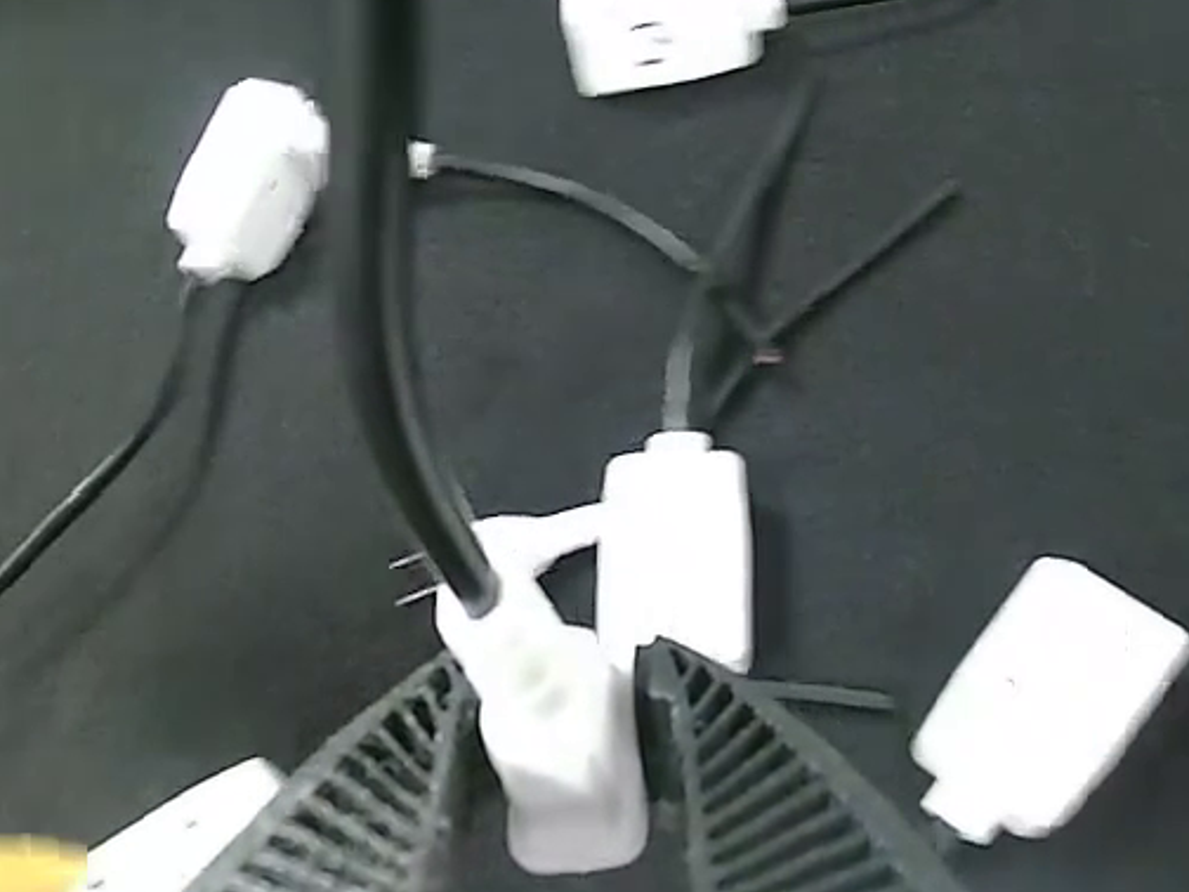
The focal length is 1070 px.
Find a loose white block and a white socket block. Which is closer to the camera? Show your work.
Loose white block: pixel (1053, 694), depth ≈ 20.5 cm
White socket block: pixel (675, 558), depth ≈ 22.9 cm
Compare the depths: 20.5 < 22.9
Closer: loose white block
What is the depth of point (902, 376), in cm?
25.5
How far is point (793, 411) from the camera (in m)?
0.256
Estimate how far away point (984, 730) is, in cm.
20.7
